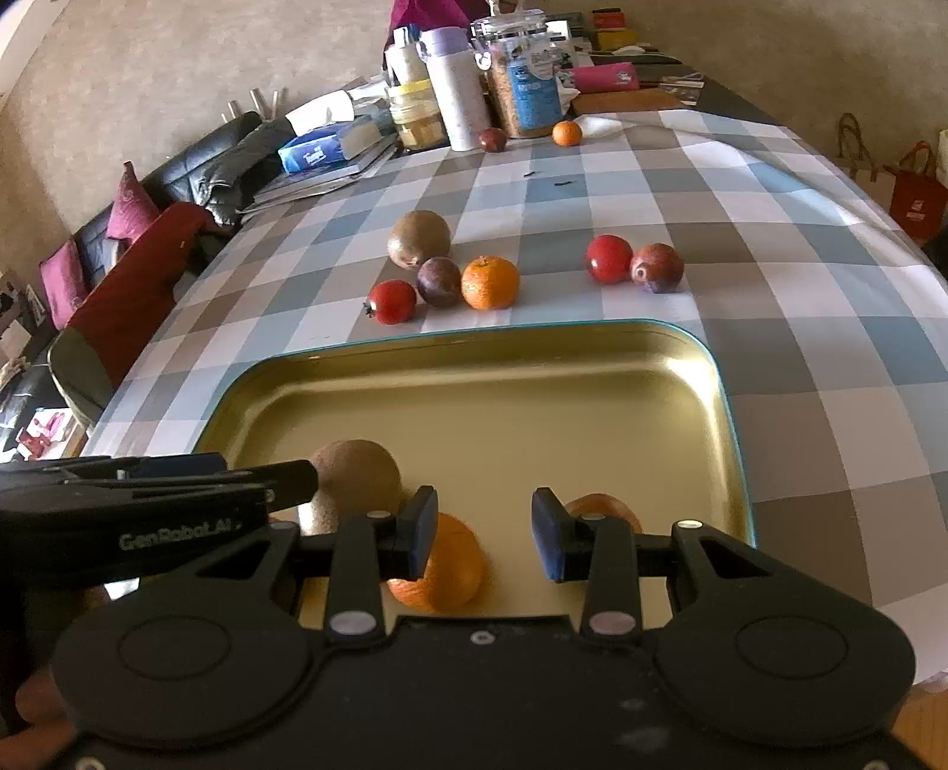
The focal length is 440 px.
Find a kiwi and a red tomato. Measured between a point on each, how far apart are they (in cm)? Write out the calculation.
Kiwi: pixel (419, 236), depth ~ 33.9 cm
Red tomato: pixel (390, 303), depth ~ 30.8 cm
Difference across the image ~ 6.3 cm
Depth difference = 33.9 - 30.8 = 3.1 cm
Total distance = sqrt(difference across the image**2 + depth difference**2) = sqrt(6.3**2 + 3.1**2) = 7.0 cm
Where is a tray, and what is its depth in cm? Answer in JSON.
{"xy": [620, 407], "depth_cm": 22.8}
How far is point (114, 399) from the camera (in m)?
0.390
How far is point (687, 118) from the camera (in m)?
0.491
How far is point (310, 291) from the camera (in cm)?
40.0
